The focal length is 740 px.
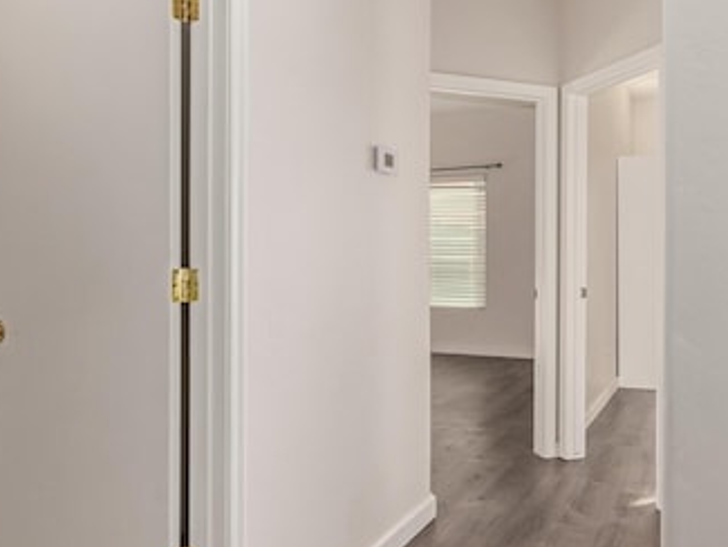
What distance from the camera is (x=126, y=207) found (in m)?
2.17

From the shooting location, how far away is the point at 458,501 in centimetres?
365

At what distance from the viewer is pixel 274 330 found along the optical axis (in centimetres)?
228

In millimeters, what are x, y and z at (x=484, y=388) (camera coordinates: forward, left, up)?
(6504, -1088, -1020)

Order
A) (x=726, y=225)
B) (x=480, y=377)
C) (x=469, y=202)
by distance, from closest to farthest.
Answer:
(x=726, y=225)
(x=480, y=377)
(x=469, y=202)

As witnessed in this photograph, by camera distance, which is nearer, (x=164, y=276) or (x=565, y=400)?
(x=164, y=276)

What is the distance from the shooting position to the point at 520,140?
27.0 feet

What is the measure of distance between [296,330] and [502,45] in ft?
8.27

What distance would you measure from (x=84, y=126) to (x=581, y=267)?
295 centimetres

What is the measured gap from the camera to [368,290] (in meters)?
2.88

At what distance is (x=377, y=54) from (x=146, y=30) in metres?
1.05

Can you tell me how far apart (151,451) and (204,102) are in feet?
3.17

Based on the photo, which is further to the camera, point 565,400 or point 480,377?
point 480,377

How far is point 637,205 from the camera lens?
6515 millimetres

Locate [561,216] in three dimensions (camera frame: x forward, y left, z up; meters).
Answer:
(4.24, -1.16, 0.34)

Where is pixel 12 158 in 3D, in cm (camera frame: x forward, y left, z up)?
(241, 104, 35)

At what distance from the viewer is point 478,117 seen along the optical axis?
8.48 meters

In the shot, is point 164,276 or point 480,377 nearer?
point 164,276

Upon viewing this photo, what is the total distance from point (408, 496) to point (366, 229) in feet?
3.94

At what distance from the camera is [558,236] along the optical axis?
13.9 ft

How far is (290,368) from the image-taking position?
2.36m

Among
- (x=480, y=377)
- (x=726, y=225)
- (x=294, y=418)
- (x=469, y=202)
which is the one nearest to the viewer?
(x=726, y=225)

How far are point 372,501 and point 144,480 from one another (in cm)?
103
